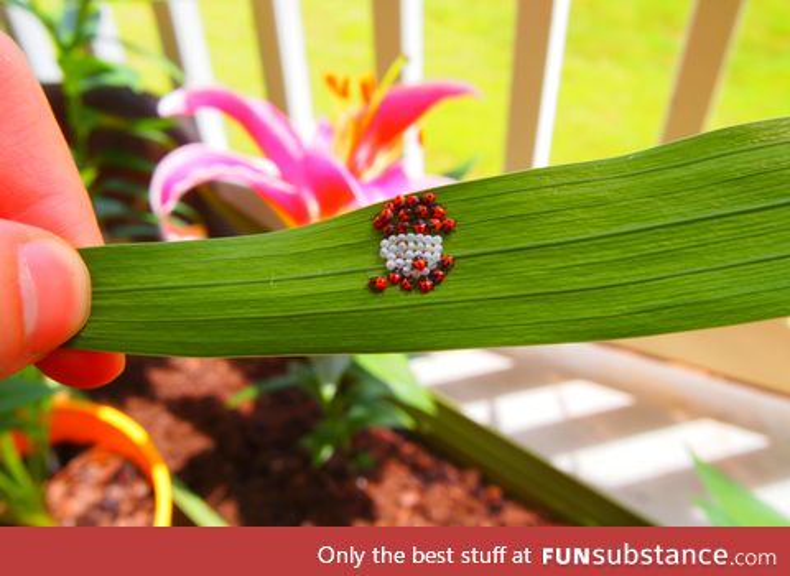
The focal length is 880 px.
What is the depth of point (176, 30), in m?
0.739
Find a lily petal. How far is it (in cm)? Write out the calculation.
Position in the image: (229, 171)
Endpoints: (155, 171), (308, 195)
Size in pixels = √((308 − 155)² + (195 − 171)²) = 155 px
Physical size ≈ 8.6 cm
Distance = focal length × physical size ÷ size in pixels = 880 × 8.6 ÷ 155 = 48.8 cm
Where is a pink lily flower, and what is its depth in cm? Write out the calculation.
Position in the image: (295, 158)
Endpoints: (153, 175), (473, 92)
Size in pixels = √((473 − 153)² + (175 − 92)²) = 331 px
Physical size ≈ 18.5 cm
Distance = focal length × physical size ÷ size in pixels = 880 × 18.5 ÷ 331 = 49.2 cm
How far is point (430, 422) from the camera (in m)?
0.672
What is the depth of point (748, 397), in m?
0.691
